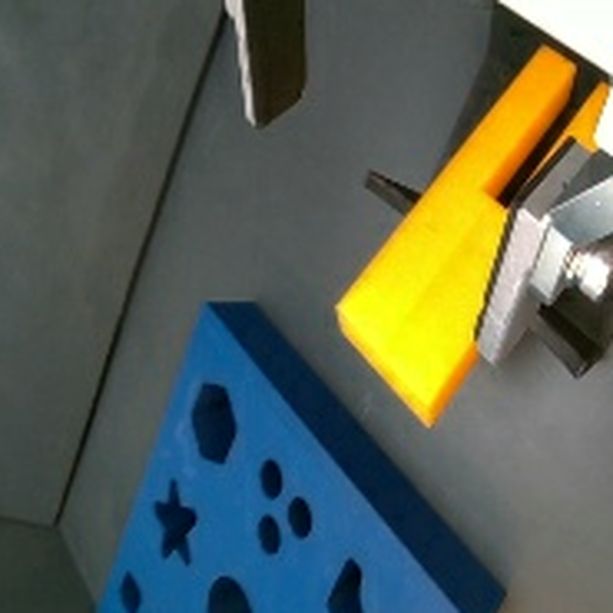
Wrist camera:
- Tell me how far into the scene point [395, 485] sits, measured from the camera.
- about 312 mm
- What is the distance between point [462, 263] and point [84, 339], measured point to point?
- about 381 mm
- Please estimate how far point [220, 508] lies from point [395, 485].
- about 119 mm
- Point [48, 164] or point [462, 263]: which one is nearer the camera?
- point [462, 263]
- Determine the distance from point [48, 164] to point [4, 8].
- about 88 mm
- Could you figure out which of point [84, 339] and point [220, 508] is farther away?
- point [84, 339]
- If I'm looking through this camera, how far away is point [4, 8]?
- about 391 mm
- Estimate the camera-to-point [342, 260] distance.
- about 352 mm
